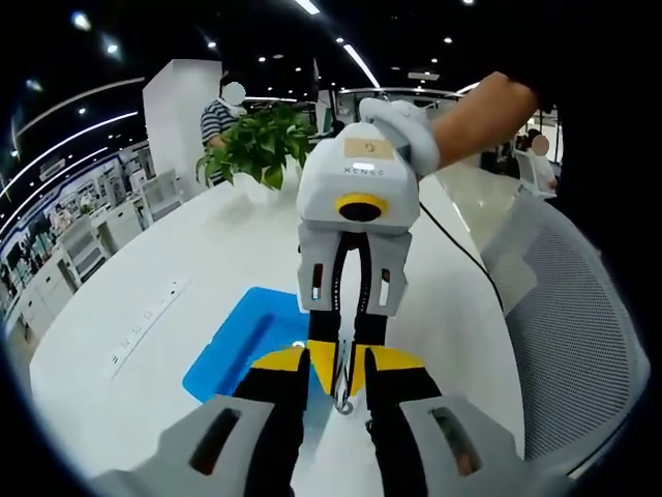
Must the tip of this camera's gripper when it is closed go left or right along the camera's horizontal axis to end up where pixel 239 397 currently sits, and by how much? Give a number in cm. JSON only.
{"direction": "left", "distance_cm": 3.8}

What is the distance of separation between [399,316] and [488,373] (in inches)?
5.89

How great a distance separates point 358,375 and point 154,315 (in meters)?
0.397

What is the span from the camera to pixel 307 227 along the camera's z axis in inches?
6.22

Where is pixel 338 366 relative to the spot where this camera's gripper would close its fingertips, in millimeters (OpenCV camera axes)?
(-1, 29, 33)

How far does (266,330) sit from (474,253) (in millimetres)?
407

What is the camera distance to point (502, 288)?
325 millimetres

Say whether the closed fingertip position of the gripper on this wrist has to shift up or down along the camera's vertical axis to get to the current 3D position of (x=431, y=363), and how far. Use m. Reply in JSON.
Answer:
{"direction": "down", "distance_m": 0.076}

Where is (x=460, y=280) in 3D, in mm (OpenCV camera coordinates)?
(213, 52, 326)

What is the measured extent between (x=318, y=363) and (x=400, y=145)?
151 mm

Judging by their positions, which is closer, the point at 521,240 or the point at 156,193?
the point at 521,240

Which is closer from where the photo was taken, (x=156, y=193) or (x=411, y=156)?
(x=411, y=156)

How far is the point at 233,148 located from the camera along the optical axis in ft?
1.824

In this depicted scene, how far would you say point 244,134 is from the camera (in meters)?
0.554

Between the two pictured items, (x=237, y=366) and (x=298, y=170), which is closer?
(x=237, y=366)

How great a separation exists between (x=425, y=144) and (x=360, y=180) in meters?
0.046

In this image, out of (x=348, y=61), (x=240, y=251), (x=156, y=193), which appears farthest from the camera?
(x=348, y=61)

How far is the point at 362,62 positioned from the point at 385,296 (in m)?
5.553

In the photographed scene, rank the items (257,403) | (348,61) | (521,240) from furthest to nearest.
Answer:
(348,61) → (521,240) → (257,403)

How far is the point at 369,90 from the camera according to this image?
194.33 inches

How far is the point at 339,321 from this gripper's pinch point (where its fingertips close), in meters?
0.037

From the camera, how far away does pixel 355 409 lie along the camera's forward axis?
18.1 cm

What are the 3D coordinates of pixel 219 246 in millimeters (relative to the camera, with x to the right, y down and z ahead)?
(-288, -6, 491)

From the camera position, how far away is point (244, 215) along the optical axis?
0.646m

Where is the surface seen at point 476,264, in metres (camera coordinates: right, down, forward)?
(0.267, 0.029, 0.352)

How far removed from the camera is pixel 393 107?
104 millimetres

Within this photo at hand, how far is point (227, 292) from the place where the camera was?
351 mm
